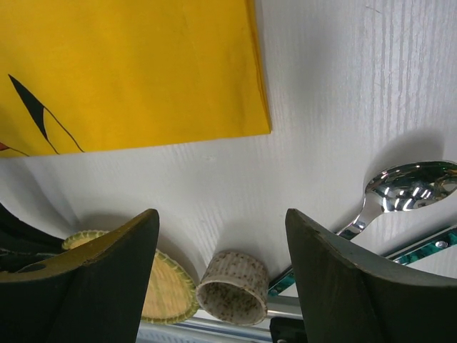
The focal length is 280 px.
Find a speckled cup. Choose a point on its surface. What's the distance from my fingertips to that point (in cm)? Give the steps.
Where the fingertips would meet: at (221, 211), depth ≈ 14.9 cm
Speckled cup: at (218, 291), depth ≈ 30.1 cm
Ahead = object depth - fingertip depth = 30.1 - 14.9 = 15.2 cm
Right of the fingertips ≈ -0.7 cm
Down from the fingertips ≈ 10.6 cm
Straight-line distance = √(ahead² + right² + down²) = √(15.2² + (-0.7)² + 10.6²) = 18.5 cm
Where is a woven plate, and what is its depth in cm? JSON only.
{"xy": [170, 301], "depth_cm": 36.1}
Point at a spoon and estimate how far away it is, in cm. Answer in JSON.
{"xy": [411, 186], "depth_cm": 17.3}
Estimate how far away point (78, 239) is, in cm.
30.9
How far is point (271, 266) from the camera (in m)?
0.28
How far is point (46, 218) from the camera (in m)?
0.35
